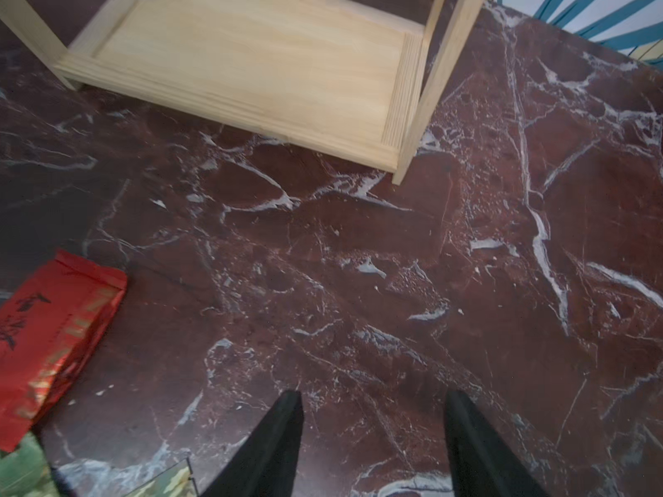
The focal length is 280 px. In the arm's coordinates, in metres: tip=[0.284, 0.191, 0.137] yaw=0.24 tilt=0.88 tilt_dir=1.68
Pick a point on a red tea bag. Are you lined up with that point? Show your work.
Red tea bag: pixel (43, 334)
Spot straight below the gripper: (346, 387)
Gap right in the image ≈ -0.194 m
Gap up in the image ≈ 0.028 m
Image right, in the arm's axes = (cos(yaw), sin(yaw)) = (cos(0.24), sin(0.24)) = (0.971, 0.238)
Image up, in the arm's axes = (-sin(yaw), cos(yaw)) = (-0.238, 0.971)
Move = gap right × image right + gap up × image up = -0.194 × (0.971, 0.238) + 0.028 × (-0.238, 0.971) = (-0.195, -0.019) m
New position = tip + move = (0.284, 0.191) + (-0.195, -0.019) = (0.089, 0.172) m
Length of the move = √((-0.195)² + (-0.019)²) = 0.196 m
Lined up (within 0.02 m)? 0.196 ≥ 0.02, so no
